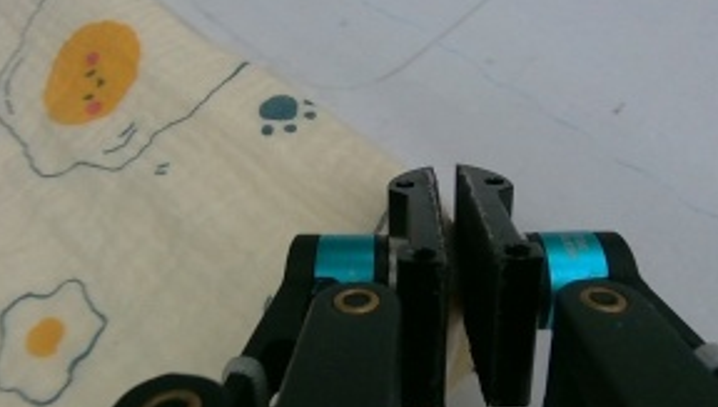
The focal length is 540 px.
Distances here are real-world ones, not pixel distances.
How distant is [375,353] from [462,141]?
0.297ft

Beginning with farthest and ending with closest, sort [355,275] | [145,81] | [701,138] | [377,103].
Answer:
1. [145,81]
2. [377,103]
3. [701,138]
4. [355,275]

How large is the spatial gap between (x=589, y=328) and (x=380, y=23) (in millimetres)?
127

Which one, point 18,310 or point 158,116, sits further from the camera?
point 158,116

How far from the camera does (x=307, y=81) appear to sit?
0.16m

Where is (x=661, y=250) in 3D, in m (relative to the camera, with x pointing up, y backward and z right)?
(-0.011, -0.117, 0.068)

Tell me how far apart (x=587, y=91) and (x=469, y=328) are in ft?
0.27

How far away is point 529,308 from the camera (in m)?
0.08

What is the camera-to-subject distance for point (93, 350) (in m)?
0.13

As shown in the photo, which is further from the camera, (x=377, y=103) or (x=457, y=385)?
(x=377, y=103)

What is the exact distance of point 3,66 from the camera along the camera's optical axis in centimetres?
19.1

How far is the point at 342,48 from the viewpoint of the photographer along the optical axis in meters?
0.17

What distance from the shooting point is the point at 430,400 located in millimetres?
79

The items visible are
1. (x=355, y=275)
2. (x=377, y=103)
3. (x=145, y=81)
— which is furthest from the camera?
(x=145, y=81)

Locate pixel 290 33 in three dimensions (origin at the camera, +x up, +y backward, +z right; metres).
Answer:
(0.054, -0.172, -0.021)

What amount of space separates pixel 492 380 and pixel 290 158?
8.8 centimetres

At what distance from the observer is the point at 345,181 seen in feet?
0.43

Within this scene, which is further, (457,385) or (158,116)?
(158,116)

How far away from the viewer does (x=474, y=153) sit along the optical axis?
139mm

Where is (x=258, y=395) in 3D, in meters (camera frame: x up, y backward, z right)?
(-0.023, -0.067, -0.012)

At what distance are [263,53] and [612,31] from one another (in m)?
0.10

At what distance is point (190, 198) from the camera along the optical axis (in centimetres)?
14.9

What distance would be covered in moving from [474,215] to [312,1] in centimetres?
11.7
